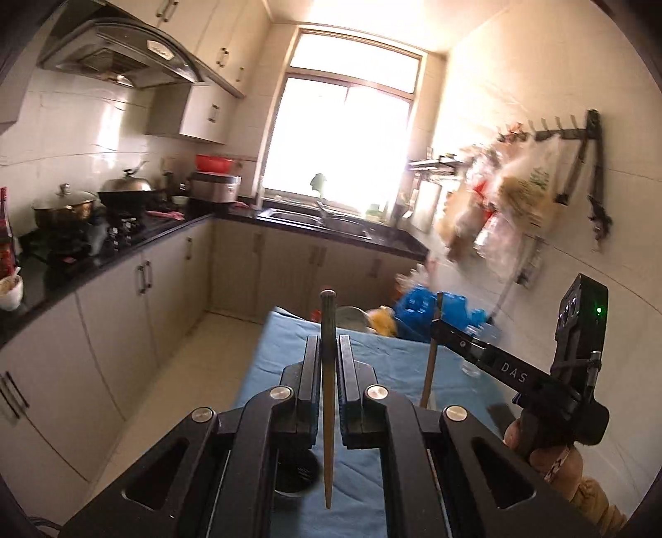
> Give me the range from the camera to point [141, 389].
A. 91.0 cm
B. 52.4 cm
A. 91.0 cm
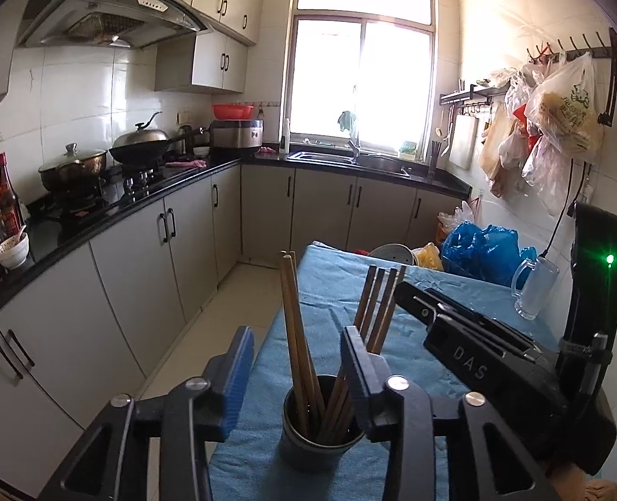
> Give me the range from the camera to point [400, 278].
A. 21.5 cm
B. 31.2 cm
A. 21.5 cm
